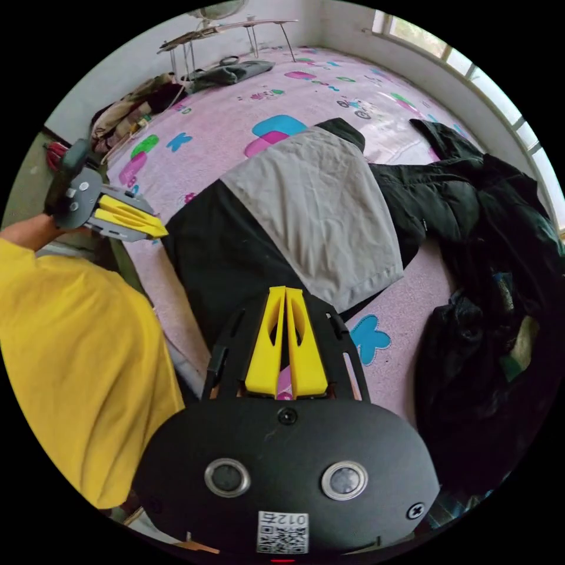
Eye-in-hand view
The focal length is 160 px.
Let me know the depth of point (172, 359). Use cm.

Estimated at 23.3 centimetres.

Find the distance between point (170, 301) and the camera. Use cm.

24.0 centimetres or so.

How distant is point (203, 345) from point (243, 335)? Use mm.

Looks like 197 millimetres.

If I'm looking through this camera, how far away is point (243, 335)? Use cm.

Maybe 8.0 centimetres.

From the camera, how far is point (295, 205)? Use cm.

The camera is 18.3 centimetres from point (295, 205).

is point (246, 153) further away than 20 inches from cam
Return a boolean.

false

